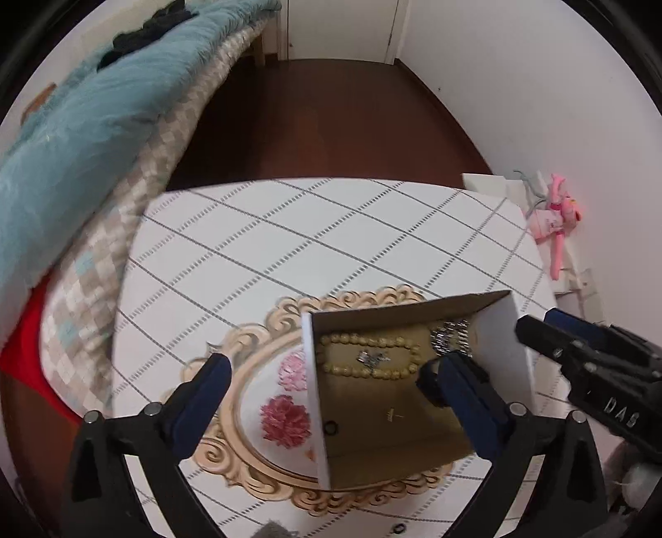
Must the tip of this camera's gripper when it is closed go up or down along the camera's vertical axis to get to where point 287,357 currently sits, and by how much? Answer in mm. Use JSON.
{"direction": "down", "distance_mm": 32}

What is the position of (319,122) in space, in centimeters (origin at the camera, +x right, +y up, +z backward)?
(-6.4, 73.9, -101.9)

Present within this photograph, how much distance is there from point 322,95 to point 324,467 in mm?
1533

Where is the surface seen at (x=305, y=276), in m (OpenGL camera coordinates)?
(-0.026, 0.004, -0.243)

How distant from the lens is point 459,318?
230 millimetres

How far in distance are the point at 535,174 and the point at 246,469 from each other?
105.5 cm

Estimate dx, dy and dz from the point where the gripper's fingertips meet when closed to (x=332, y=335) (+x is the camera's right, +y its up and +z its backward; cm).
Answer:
(0.0, -1.1, -8.3)

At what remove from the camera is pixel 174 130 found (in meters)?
0.35

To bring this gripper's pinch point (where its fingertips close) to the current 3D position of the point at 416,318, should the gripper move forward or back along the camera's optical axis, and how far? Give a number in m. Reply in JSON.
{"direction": "forward", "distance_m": 0.075}

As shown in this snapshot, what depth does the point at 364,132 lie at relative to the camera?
1.01 meters

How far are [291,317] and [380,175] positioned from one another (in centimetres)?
84.4

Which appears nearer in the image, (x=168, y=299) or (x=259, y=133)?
(x=168, y=299)

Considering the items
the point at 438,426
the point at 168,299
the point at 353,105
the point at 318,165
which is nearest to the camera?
the point at 438,426

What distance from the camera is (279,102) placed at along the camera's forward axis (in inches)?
42.72

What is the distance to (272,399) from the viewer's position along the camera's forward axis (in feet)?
0.65

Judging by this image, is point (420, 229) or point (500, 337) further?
point (420, 229)

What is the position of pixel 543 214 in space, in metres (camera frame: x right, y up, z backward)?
(0.637, 0.202, -0.553)

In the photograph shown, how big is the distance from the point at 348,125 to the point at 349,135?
90 mm

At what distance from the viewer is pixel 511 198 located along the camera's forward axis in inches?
25.36

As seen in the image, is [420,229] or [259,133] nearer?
[420,229]

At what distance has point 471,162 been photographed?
1000 millimetres

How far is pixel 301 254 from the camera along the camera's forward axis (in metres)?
0.25

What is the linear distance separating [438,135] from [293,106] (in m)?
0.77

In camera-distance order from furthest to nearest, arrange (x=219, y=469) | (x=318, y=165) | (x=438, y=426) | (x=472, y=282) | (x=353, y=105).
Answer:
(x=353, y=105)
(x=318, y=165)
(x=472, y=282)
(x=438, y=426)
(x=219, y=469)

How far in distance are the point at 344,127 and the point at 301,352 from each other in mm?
1115

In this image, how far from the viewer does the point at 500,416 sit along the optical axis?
61mm

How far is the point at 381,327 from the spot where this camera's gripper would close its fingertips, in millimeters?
95
